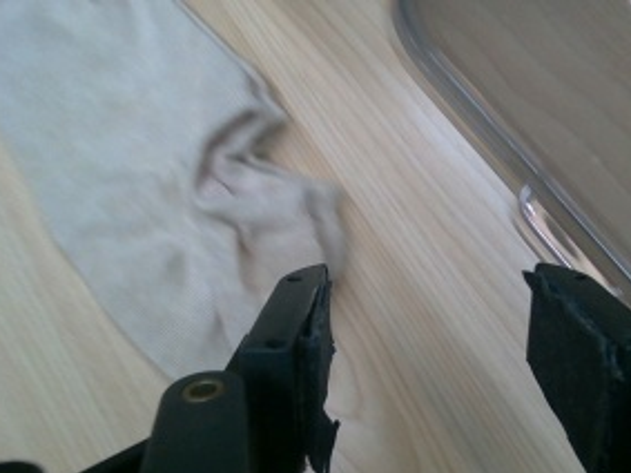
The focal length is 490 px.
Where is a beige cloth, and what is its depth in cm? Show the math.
Pixel: (134, 112)
Opposite edges: (45, 216), (252, 72)
Size in pixels = √((252 − 45)² + (216 − 72)²) = 252 px
Actual size ≈ 9.0 cm
Distance from the camera = focal length × actual size / size in pixels = 490 × 9.0 / 252 = 17.5 cm
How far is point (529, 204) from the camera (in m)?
0.16
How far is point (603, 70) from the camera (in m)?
0.17
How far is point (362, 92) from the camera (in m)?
0.17
